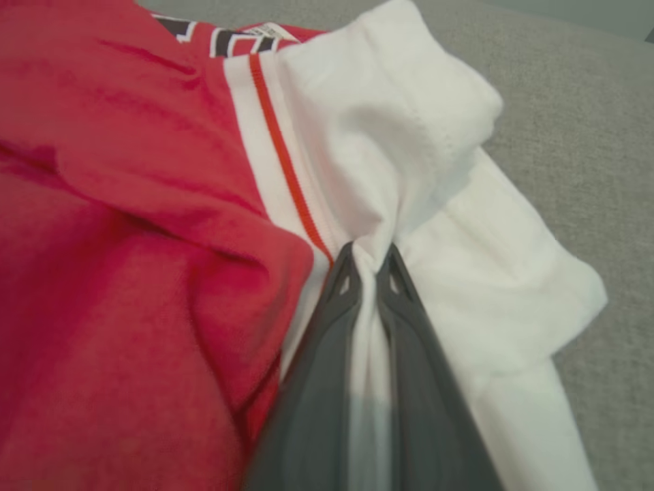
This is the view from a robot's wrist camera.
**Is the camera closer to point x=286, y=20 than to point x=571, y=159? Answer yes or no.**
no

**Is the camera closer to point x=626, y=246 than to point x=565, y=103? Answer yes or no.**
yes

**Is the camera closer to point x=640, y=118 than to point x=648, y=57? Answer yes or no.**
yes

**does the camera sit more than 10 inches from point x=552, y=88
Answer yes or no.**
no

**Distance of point x=648, y=57 relative to point x=626, y=246 in inches?**
5.1 inches

